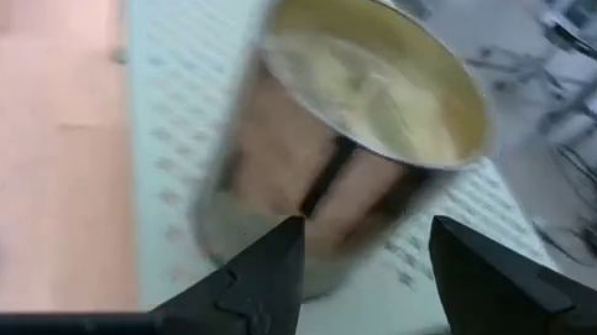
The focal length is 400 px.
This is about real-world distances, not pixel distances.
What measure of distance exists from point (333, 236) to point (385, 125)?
35 mm

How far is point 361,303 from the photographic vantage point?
157mm

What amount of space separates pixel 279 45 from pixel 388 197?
0.049m

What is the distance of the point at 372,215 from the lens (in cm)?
10.6

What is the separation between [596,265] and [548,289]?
2.308 metres

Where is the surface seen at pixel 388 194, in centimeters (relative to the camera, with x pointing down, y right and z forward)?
(0.7, 2.3, 9.9)

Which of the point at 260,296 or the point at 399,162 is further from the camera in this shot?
the point at 399,162

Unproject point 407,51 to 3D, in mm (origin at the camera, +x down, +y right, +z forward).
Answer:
(-39, 37, 130)

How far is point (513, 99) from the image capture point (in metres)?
2.509

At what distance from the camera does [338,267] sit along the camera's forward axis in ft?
0.430

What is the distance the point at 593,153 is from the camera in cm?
247.7

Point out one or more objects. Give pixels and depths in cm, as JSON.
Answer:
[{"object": "tin", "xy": [344, 137], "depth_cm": 8.8}]

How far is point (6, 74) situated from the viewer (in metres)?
0.324

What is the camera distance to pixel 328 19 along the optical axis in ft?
0.401

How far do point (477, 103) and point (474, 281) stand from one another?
62mm

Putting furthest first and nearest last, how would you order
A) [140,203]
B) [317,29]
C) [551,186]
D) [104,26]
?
[551,186]
[104,26]
[140,203]
[317,29]

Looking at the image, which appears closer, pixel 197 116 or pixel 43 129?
pixel 197 116

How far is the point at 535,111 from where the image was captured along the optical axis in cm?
252.3
